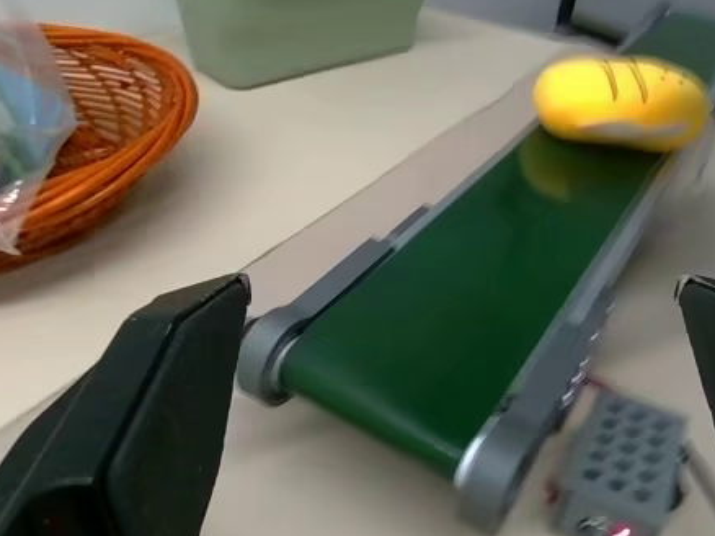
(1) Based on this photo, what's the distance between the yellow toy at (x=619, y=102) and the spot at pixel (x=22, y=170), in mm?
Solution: 311
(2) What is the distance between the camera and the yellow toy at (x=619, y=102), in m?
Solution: 0.338
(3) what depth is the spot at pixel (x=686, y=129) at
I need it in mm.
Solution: 344
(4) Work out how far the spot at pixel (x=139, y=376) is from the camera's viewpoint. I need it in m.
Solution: 0.069
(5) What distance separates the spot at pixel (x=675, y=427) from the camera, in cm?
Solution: 24.5
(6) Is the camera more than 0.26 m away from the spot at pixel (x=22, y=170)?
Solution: yes
